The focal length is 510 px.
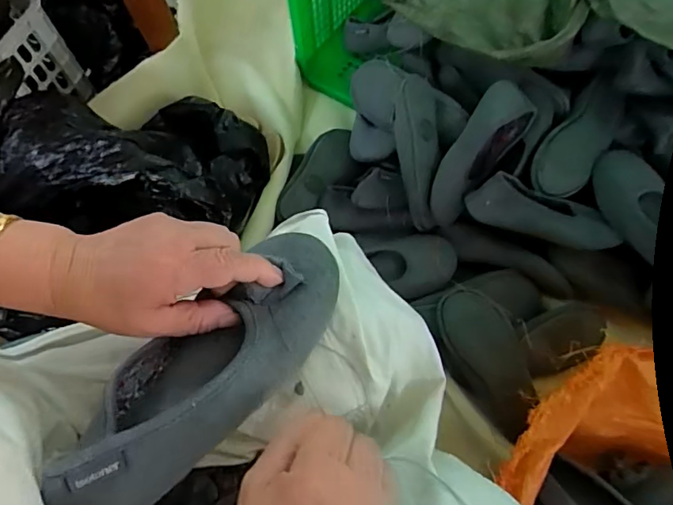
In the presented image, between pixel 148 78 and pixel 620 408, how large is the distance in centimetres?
81.7

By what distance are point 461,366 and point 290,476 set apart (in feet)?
1.830

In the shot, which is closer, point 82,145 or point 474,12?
point 82,145

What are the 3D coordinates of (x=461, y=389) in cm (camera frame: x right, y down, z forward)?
(19.7, 21.6, 79.4)

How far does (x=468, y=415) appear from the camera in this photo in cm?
78.3

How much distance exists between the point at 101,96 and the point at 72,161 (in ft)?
0.702

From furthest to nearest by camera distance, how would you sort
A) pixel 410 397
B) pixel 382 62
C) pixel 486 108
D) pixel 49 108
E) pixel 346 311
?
pixel 382 62 → pixel 486 108 → pixel 49 108 → pixel 410 397 → pixel 346 311

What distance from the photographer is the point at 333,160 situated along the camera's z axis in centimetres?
90.3

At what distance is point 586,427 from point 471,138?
437 mm

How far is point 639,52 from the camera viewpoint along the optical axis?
736 mm

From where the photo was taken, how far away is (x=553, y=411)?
0.551 m

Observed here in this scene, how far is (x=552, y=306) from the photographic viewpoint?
82.7 cm

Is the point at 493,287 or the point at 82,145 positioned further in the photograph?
the point at 493,287

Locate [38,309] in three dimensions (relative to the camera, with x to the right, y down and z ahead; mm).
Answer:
(-191, 36, 324)

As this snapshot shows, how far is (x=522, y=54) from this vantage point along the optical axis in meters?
0.765

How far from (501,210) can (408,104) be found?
221mm

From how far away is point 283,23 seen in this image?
3.598ft

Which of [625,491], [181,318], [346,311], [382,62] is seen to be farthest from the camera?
[382,62]

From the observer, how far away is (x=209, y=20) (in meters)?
1.092

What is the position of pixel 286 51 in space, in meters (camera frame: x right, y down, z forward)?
(-0.109, -0.437, 1.097)

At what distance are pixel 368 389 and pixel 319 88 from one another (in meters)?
0.792

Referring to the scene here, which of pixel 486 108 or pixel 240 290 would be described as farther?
pixel 486 108

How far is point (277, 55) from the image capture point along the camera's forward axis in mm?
1098
